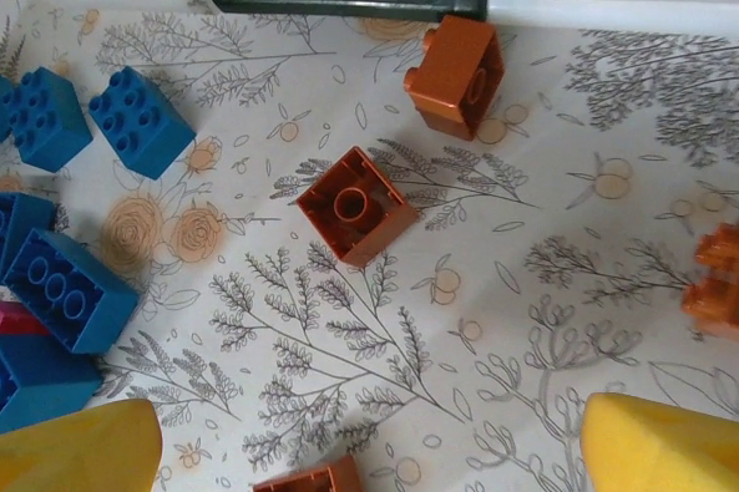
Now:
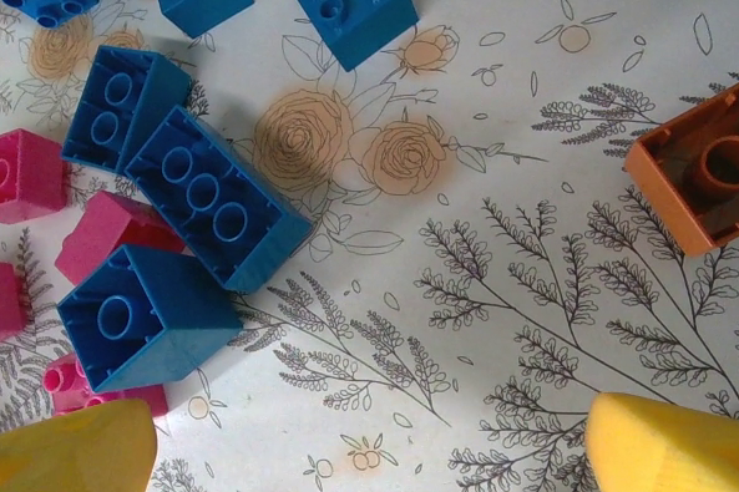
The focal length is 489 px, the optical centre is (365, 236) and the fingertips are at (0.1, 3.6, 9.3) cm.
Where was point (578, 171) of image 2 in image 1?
[299, 222]
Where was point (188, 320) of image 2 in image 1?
[44, 380]
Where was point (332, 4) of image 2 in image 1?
[124, 140]
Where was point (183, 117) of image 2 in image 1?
[38, 236]
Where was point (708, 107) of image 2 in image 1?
[333, 171]
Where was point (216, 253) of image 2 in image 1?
[66, 329]
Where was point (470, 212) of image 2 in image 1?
[238, 264]
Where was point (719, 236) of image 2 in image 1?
[345, 253]
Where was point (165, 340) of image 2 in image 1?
[23, 397]
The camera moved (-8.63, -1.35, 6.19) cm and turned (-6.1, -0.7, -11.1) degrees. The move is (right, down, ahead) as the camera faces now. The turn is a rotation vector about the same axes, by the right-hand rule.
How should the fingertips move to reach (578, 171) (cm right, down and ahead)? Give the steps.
Same point in image 1: (299, 222)
Lens distortion: small
Without the rotation = (299, 222) rotated by (6.1, 0.7, 11.1) degrees = (313, 158)
Parallax in x = 313 - 578 = -265 px
Pixels from centre = 313 - 365 = -52 px
Depth = (focal length · move right - pixels from centre · move ahead) / parallax = (489 · (-8.63) - (-52) · 6.19) / (-265) = (-4220.07 - (-321.88)) / (-265) = -3898.19 / (-265) = 14.7 cm
Right of the camera = (x - centre x) · depth / focal length = (578 - 365) · 14.7 / 489 = 6.4 cm
Down from the camera = (y - centre y) · depth / focal length = (171 - 236) · 14.7 / 489 = -2.0 cm
From the fingertips = (right, down, depth) - fingertips = (6.4, -2.0, 14.7) - (0.1, 3.6, 9.3) = (6.3, -5.6, 5.4) cm
Would the fingertips close on that exact spot? no
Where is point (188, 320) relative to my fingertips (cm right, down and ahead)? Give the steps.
Same point in image 1: (44, 380)
Lens distortion: small
Without the rotation = (44, 380) rotated by (6.1, 0.7, 11.1) degrees = (42, 263)
Parallax in x = 42 - 188 = -146 px
Pixels from centre = 42 - 365 = -323 px
Depth = (focal length · move right - pixels from centre · move ahead) / parallax = (489 · (-8.63) - (-323) · 6.19) / (-146) = (-4220.07 - (-1999.37)) / (-146) = -2220.7 / (-146) = 15.2 cm
Right of the camera = (x - centre x) · depth / focal length = (188 - 365) · 15.2 / 489 = -5.5 cm
Down from the camera = (y - centre y) · depth / focal length = (320 - 236) · 15.2 / 489 = 2.6 cm
From the fingertips = (right, down, depth) - fingertips = (-5.5, 2.6, 15.2) - (0.1, 3.6, 9.3) = (-5.6, -1.0, 5.9) cm
Would the fingertips close on that exact spot? no
